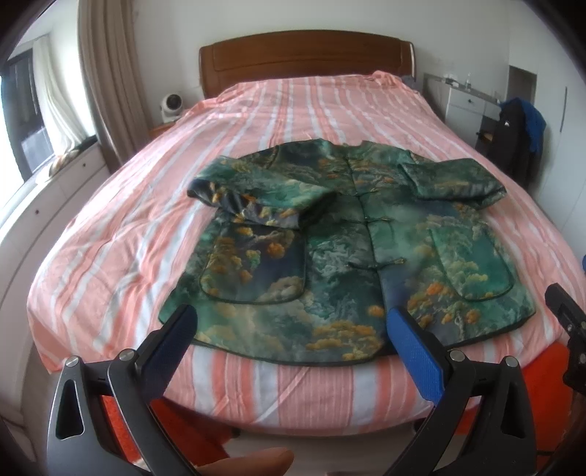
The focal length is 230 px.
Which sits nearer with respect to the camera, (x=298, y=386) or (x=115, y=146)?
(x=298, y=386)

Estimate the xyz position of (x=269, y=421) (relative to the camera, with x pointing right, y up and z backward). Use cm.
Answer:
(-2.7, -21.5, -20.9)

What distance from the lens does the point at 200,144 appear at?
2.530 feet

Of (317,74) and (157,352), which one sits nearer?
(157,352)

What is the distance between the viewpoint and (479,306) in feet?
0.730

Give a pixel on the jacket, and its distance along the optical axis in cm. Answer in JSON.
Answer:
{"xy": [348, 241], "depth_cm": 32.5}

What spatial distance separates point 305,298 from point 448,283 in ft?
0.666

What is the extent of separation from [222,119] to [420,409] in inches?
51.84

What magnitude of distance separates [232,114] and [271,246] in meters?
1.139

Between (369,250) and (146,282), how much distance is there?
35.6cm

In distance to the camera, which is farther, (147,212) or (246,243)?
(147,212)

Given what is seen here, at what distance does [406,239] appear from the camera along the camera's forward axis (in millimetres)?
322

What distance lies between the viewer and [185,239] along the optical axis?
1.237 feet

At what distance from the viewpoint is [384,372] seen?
0.210 meters

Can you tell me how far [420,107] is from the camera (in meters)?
1.240

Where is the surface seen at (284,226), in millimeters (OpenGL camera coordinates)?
(-11, 25, -340)

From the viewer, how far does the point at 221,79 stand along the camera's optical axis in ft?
5.331

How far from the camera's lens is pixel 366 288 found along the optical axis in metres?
0.271
